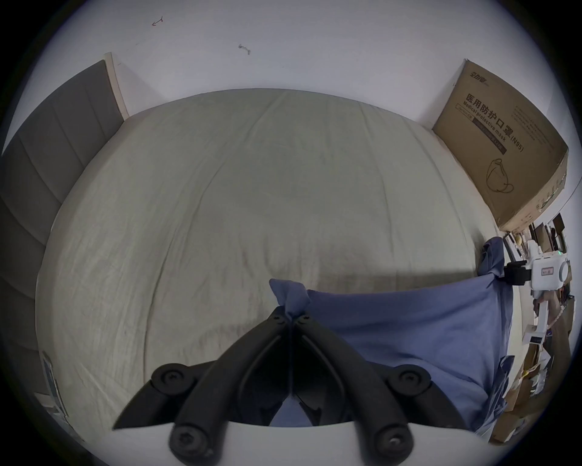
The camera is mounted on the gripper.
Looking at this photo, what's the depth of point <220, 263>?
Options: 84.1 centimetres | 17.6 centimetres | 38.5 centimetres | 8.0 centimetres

17.6 centimetres

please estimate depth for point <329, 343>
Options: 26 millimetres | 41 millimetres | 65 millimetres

65 millimetres

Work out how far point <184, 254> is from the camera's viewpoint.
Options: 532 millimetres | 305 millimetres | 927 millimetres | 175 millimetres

175 millimetres

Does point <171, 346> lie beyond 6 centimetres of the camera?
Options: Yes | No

Yes

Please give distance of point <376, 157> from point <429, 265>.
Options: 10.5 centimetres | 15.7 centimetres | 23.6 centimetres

23.6 centimetres

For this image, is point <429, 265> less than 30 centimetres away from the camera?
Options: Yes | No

Yes

